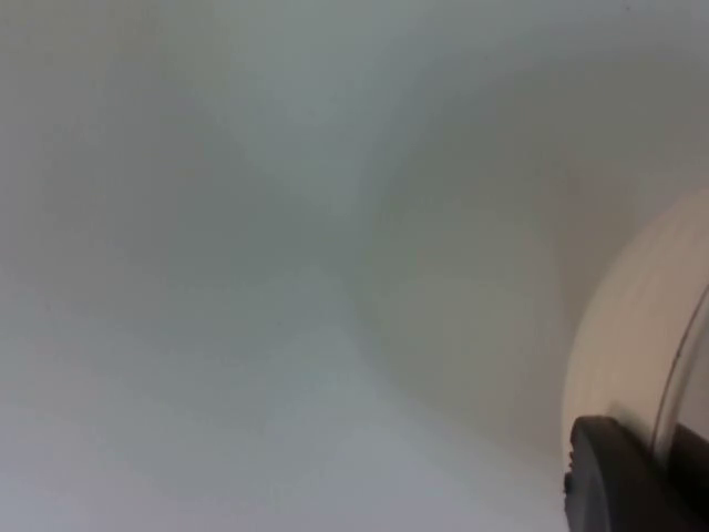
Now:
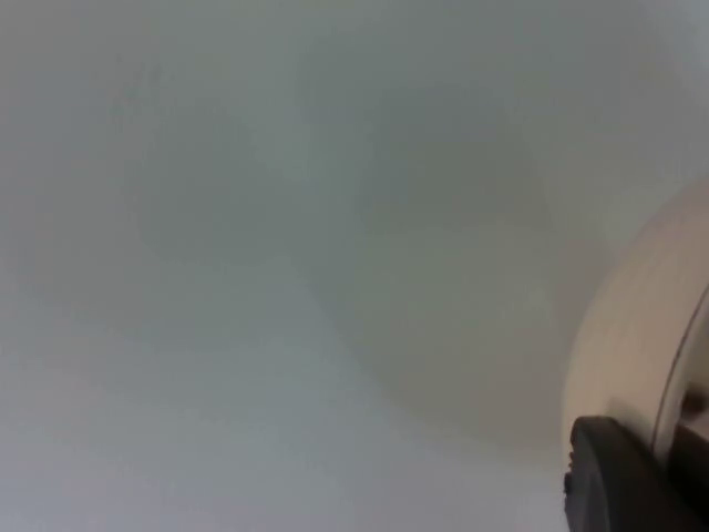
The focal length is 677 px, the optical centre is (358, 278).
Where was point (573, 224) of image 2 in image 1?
out of view
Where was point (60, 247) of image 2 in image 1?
[261, 270]
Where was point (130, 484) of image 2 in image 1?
[294, 498]
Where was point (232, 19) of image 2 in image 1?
[444, 71]
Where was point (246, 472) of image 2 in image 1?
[399, 498]
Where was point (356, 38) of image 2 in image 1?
[554, 96]
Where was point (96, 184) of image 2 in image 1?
[301, 214]
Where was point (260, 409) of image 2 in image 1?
[420, 439]
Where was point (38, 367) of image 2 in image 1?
[226, 380]
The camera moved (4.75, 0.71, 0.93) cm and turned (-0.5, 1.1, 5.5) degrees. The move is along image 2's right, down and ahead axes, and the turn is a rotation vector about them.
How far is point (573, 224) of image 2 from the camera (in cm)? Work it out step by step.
In image 1: out of view, so can't triangulate
Depth by eye ~ 20.9 cm
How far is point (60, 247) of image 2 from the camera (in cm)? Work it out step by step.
In image 1: (261, 270)
Lens distortion: small
Corrected for the turn = (261, 270) rotated by (0.5, -1.1, -5.5) degrees = (247, 274)
Parallax in x = 247 - 60 = 187 px
Pixels from centre = 247 - 358 = -111 px
Depth = (focal length * move right - pixels from centre * move ahead) / parallax = (677 * 4.75 - (-111) * 0.93) / 187 = (3215.75 - (-103.23)) / 187 = 3318.98 / 187 = 17.7 cm
